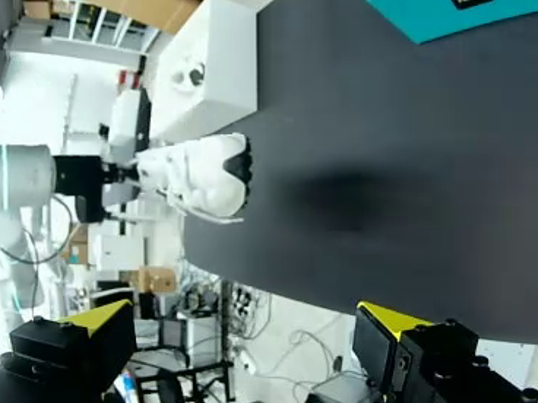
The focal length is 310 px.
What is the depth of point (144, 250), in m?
3.942
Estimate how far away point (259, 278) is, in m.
0.659
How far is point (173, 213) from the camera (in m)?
3.247
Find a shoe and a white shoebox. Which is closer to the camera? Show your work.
Shoe: pixel (203, 174), depth ~ 34.8 cm
White shoebox: pixel (206, 69), depth ~ 62.8 cm
Compare the depths: 34.8 < 62.8
Answer: shoe
